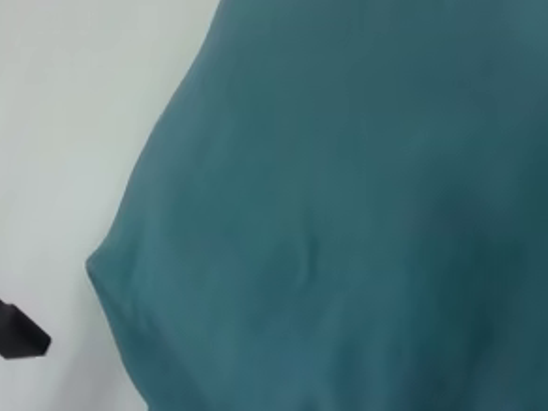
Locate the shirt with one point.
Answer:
[520, 209]

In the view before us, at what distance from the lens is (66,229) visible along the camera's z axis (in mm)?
481

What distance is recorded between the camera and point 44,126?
0.529 meters

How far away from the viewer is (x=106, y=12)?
512mm

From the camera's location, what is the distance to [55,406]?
44.4 cm

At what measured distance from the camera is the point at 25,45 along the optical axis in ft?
1.877

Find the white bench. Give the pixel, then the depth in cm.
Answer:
[51,36], 55.1 cm

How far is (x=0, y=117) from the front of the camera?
570 millimetres

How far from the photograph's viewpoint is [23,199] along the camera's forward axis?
523mm
